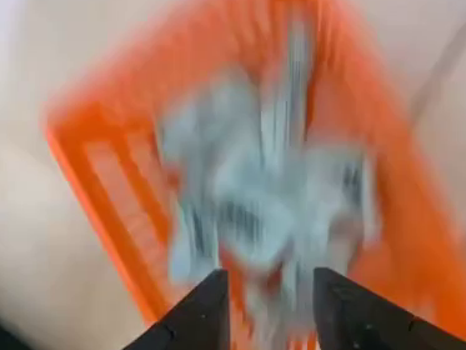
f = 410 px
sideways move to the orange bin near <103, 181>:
Left by 6.2 cm
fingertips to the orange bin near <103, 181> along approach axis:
6.2 cm
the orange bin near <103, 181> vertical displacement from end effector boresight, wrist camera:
Up by 1.0 cm
